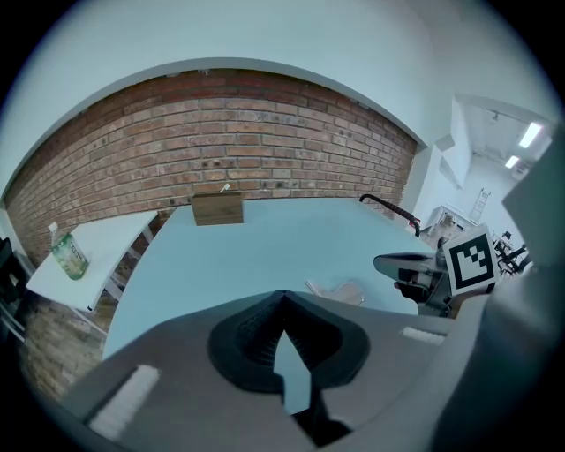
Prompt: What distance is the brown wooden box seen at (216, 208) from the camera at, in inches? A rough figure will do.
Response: Roughly 18 in.

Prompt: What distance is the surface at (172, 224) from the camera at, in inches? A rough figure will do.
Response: Roughly 18 in.

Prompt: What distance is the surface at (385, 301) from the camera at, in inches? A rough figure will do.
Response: Roughly 10 in.

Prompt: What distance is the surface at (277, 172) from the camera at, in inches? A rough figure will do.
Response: Roughly 27 in.

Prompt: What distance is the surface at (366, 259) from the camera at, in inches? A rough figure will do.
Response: Roughly 15 in.

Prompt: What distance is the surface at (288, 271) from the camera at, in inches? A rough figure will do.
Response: Roughly 13 in.

